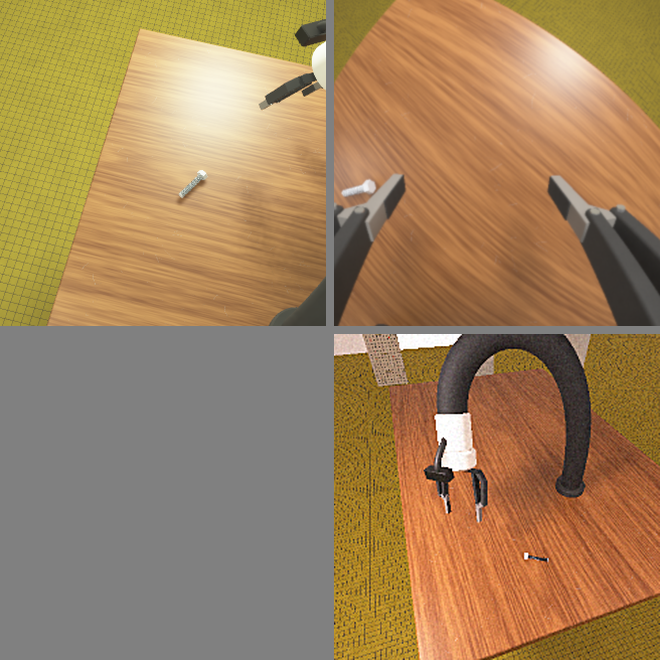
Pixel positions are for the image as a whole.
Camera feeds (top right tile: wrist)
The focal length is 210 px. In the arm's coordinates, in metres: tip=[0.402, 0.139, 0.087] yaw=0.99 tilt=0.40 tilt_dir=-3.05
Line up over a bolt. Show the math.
Bolt: at (367, 187)
Where the gripper would land: (498, 170)
Gap right in the picture ~ -0.157 m
Gap up in the picture ~ -0.027 m
Picture right, in the arm's axes = (cos(yaw), sin(yaw)) = (cos(0.99), sin(0.99)) = (0.549, 0.836)
Picture up, in the arm's axes = (-sin(yaw), cos(yaw)) = (-0.836, 0.549)
Move = gap right * picture right + gap up * picture up = -0.157 * (0.549, 0.836) + (-0.027) * (-0.836, 0.549) = (-0.064, -0.146) m
Goal = tip + move = (0.402, 0.139) + (-0.064, -0.146) = (0.338, -0.007) m
Distance to move = sqrt((-0.064)**2 + (-0.146)**2) = 0.159 m
Lined up before moving (within 0.02 m)? 0.159 >= 0.02, so no
